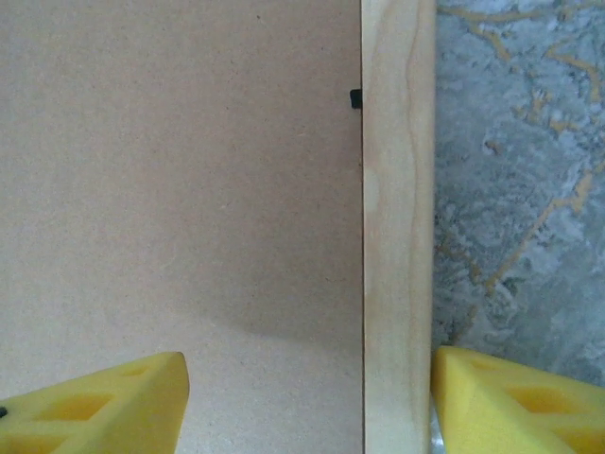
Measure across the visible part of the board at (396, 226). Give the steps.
Physical size: about 1.5 cm
Opposite edges: (364, 226), (432, 226)
Size in pixels = 432 - 364 = 68 px
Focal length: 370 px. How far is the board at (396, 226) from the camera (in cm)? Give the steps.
Distance from the camera = focal length * physical size / size in pixels = 370 * 1.5 / 68 = 8.2 cm
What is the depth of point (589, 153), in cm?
8.0
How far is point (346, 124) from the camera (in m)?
0.098
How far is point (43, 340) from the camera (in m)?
0.157
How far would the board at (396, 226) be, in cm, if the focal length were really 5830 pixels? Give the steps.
Distance from the camera = focal length * physical size / size in pixels = 5830 * 1.5 / 68 = 128.6 cm
